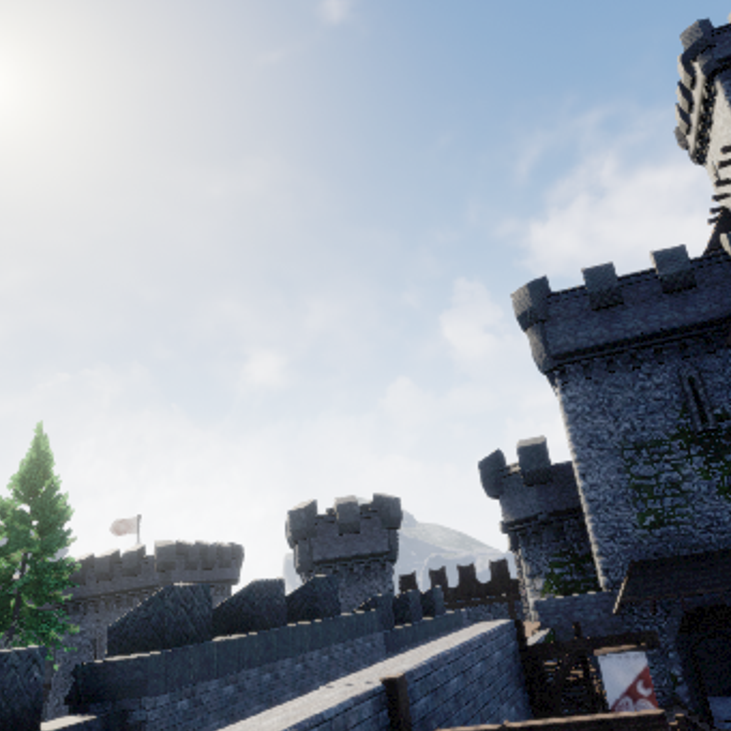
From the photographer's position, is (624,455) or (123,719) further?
(624,455)

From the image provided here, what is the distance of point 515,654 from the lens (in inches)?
695

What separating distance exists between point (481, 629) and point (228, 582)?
167 feet

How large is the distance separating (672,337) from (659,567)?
29.3ft

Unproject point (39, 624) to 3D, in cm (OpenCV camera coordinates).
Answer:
(-1410, 1099, 3263)

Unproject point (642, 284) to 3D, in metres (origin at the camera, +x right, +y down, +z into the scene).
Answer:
(11.98, -3.63, 28.71)

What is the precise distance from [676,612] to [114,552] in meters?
44.9

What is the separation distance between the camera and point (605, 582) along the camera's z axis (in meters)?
27.3

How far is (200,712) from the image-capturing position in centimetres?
1186

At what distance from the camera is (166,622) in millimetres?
12484

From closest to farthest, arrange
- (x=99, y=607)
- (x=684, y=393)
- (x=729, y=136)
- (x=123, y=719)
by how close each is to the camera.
(x=123, y=719)
(x=684, y=393)
(x=729, y=136)
(x=99, y=607)

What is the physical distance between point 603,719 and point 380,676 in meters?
3.04

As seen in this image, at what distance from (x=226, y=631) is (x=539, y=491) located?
21.0 metres

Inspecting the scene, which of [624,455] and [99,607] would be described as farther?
[99,607]

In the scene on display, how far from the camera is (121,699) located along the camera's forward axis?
35.8 feet

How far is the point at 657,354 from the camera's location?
92.4 ft

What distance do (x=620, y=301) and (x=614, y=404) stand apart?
4348 mm

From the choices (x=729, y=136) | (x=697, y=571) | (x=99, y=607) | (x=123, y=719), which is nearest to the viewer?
(x=123, y=719)

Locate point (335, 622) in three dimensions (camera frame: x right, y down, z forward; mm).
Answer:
(-627, 5856, 17070)

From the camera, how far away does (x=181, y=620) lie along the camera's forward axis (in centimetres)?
1281

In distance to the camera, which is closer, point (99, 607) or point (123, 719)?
point (123, 719)

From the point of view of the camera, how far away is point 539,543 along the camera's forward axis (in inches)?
1317

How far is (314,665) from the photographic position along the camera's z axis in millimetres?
15699
